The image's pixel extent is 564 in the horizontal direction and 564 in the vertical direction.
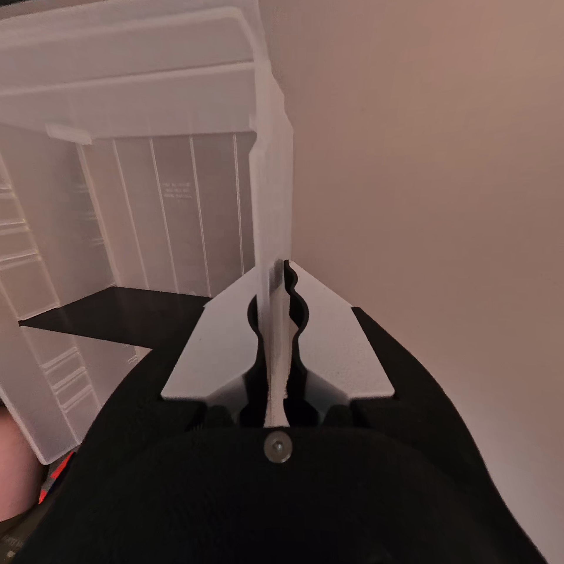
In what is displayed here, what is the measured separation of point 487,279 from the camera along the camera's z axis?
159 mm

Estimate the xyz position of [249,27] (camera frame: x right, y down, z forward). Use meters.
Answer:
(-0.011, -0.087, 0.081)

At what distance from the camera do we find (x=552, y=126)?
0.124 m

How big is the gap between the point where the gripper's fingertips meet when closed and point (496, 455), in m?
0.257

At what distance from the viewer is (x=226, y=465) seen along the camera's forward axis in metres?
0.047

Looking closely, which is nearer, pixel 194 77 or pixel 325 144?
pixel 194 77

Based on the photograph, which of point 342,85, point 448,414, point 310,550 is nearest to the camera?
point 310,550

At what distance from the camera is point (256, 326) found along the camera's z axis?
0.105 metres

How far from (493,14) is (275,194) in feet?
0.452

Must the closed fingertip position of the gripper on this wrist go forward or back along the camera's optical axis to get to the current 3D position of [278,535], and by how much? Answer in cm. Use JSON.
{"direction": "back", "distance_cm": 11.5}

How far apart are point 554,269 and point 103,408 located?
236mm

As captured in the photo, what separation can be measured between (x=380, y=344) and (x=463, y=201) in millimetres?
125

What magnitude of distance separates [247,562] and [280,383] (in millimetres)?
125

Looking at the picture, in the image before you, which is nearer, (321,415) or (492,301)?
(321,415)

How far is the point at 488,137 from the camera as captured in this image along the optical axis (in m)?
0.132

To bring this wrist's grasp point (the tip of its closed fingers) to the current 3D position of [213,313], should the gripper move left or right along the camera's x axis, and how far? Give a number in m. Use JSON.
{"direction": "left", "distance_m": 0.026}

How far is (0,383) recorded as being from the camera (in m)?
0.170

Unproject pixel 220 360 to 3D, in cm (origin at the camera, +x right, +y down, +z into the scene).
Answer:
(-1.9, 2.5, 7.5)

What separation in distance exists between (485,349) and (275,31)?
25.4 centimetres

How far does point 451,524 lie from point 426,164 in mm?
164

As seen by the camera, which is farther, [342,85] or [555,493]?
[555,493]

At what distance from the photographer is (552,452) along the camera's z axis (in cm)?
19.3

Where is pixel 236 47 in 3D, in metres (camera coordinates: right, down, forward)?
(-0.018, -0.089, 0.090)

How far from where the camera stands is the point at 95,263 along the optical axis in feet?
0.719

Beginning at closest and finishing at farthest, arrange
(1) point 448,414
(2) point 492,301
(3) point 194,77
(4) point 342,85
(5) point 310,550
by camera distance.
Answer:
(5) point 310,550 → (1) point 448,414 → (3) point 194,77 → (4) point 342,85 → (2) point 492,301

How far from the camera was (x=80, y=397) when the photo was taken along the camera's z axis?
0.735 feet

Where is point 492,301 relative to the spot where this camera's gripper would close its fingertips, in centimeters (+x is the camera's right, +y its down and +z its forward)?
(14.7, 2.5, 0.9)
